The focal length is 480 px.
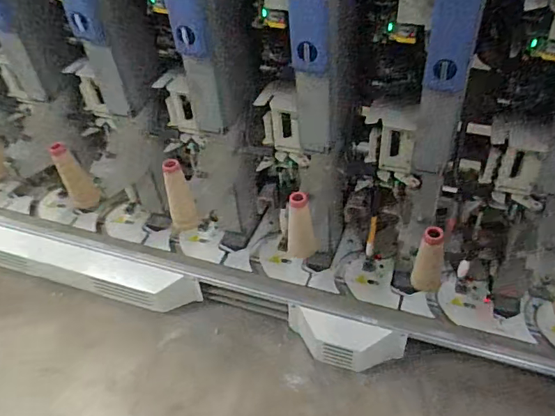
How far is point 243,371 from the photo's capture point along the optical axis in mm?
1607

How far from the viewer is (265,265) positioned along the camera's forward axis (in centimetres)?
163.1

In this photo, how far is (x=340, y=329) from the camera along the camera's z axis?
151.8 centimetres

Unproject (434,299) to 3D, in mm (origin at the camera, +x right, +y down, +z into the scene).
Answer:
(485, 284, 1443)

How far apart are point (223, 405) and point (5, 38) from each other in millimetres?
1286

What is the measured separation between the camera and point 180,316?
66.69 inches

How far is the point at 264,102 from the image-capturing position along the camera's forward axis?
130.4 centimetres

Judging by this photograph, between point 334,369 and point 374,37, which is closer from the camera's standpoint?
point 374,37

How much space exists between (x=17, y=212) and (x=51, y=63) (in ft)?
2.271

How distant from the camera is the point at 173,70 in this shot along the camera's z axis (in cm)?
135.6

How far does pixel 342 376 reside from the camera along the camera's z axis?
1.493 m

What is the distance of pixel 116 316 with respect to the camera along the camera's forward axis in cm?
169.4

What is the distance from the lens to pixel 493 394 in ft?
4.789

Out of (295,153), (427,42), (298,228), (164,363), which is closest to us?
(427,42)

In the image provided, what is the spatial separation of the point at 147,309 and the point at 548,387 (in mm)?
1330

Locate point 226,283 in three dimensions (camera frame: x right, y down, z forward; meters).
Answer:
(-0.178, 0.266, 1.676)

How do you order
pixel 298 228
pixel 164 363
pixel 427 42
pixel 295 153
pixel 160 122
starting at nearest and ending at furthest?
pixel 427 42 < pixel 298 228 < pixel 295 153 < pixel 160 122 < pixel 164 363

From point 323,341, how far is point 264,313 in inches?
9.09

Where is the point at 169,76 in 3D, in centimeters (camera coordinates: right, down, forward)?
(-30.1, -36.7, 136.9)

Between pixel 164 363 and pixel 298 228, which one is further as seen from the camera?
pixel 164 363

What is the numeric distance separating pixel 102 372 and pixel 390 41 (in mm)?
1360

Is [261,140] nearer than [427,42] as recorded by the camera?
No

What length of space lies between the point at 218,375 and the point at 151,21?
3.657 ft
